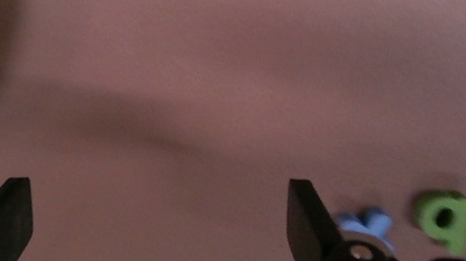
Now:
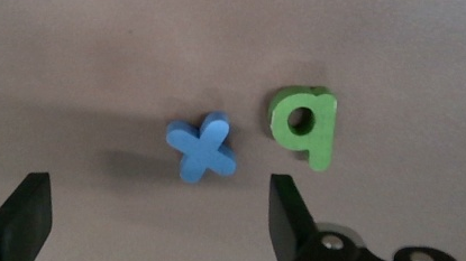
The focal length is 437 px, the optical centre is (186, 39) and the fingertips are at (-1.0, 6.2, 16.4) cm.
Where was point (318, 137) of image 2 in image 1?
[457, 230]
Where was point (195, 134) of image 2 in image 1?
[362, 224]
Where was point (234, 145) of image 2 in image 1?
[388, 232]
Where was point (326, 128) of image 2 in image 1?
[463, 224]
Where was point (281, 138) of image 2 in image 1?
[427, 229]
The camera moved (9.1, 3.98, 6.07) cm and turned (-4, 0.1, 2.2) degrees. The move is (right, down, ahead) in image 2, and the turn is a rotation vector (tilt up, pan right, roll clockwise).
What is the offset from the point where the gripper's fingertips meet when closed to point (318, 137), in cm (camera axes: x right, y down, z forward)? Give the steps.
Match in image 1: (457, 230)
Lens distortion: small
Corrected for the turn = (457, 230) rotated by (4, -0.1, -2.2) degrees = (455, 184)
Parallax in x = 455 - 318 = 137 px
Pixels from centre = 455 - 186 = 269 px
Depth = (focal length · move right - pixels from centre · move ahead) / parallax = (437 · 9.1 - 269 · 6.07) / 137 = (3976.7 - 1632.83) / 137 = 2343.87 / 137 = 17.1 cm
Right of the camera = (x - centre x) · depth / focal length = (318 - 186) · 17.1 / 437 = 5.2 cm
Down from the camera = (y - centre y) · depth / focal length = (137 - 39) · 17.1 / 437 = 3.8 cm
Offset = (right, down, depth) - fingertips = (5.2, 3.8, 17.1) - (-1.0, 6.2, 16.4) = (6.2, -2.4, 0.7) cm
Would closing now pinch that exact spot? no
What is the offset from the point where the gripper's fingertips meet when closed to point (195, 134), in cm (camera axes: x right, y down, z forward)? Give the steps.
Match in image 1: (362, 224)
Lens distortion: small
Corrected for the turn = (362, 224) rotated by (4, -0.1, -2.2) degrees = (363, 182)
Parallax in x = 363 - 195 = 168 px
Pixels from centre = 363 - 186 = 177 px
Depth = (focal length · move right - pixels from centre · move ahead) / parallax = (437 · 9.1 - 177 · 6.07) / 168 = (3976.7 - 1074.39) / 168 = 2902.31 / 168 = 17.3 cm
Right of the camera = (x - centre x) · depth / focal length = (195 - 186) · 17.3 / 437 = 0.4 cm
Down from the camera = (y - centre y) · depth / focal length = (134 - 39) · 17.3 / 437 = 3.8 cm
Offset = (right, down, depth) - fingertips = (0.4, 3.8, 17.3) - (-1.0, 6.2, 16.4) = (1.4, -2.4, 0.9) cm
Would closing now pinch that exact spot? no
